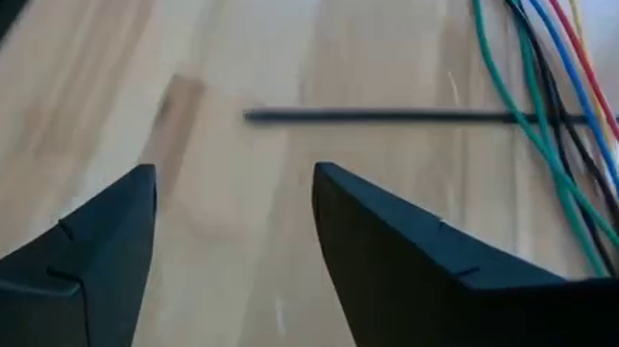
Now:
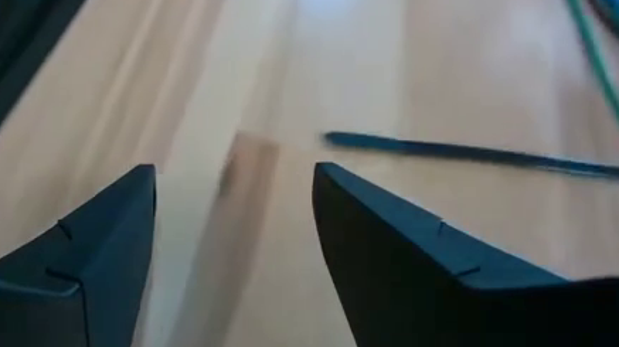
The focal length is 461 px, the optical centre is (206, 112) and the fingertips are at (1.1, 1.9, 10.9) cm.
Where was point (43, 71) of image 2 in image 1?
[15, 30]
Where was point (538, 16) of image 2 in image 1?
out of view
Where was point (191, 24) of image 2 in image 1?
out of view
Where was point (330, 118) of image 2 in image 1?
[248, 82]
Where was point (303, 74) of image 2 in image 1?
[231, 30]
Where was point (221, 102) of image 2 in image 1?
[162, 52]
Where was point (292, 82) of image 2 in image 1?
[221, 37]
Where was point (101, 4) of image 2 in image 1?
out of view
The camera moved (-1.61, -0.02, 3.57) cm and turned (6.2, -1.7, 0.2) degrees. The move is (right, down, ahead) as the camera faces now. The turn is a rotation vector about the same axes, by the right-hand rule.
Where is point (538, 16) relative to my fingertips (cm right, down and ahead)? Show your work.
Match in image 1: out of view, so can't triangulate
Depth by eye ≈ 17.9 cm
Right of the camera ≈ 13.1 cm
Down from the camera ≈ -3.8 cm
From the fingertips = (right, down, depth) - fingertips = (13.1, -3.8, 17.9) - (1.1, 1.9, 10.9) = (12.0, -5.7, 7.0) cm
Would the fingertips close on that exact spot? no
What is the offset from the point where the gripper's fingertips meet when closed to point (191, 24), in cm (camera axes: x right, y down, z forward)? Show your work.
Match in image 1: out of view, so can't triangulate
Depth by eye ≈ 15.5 cm
Right of the camera = (x - centre x) × depth / focal length = (191 - 206) × 15.5 / 461 = -0.5 cm
Down from the camera = (y - centre y) × depth / focal length = (24 - 112) × 15.5 / 461 = -3.0 cm
From the fingertips = (right, down, depth) - fingertips = (-0.5, -3.0, 15.5) - (1.1, 1.9, 10.9) = (-1.6, -4.9, 4.6) cm
Would the fingertips close on that exact spot? no
